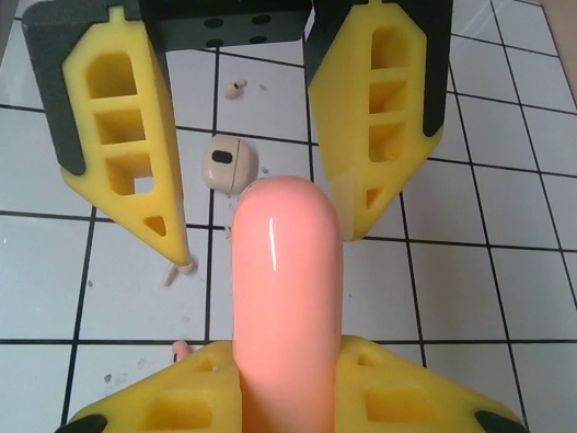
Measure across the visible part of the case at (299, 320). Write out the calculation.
Real size ≈ 2.0 cm
Endpoints: (233, 320), (341, 320)
Apparent size = 341 - 233 = 108 px
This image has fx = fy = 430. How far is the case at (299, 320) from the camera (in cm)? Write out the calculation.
Distance from the camera = focal length · real size / apparent size = 430 · 2.0 / 108 = 8.0 cm
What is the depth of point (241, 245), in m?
0.080
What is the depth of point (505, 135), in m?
0.538
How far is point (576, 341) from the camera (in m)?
0.451
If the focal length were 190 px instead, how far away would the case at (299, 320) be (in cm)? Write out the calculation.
Distance from the camera = focal length · real size / apparent size = 190 · 2.0 / 108 = 3.5 cm
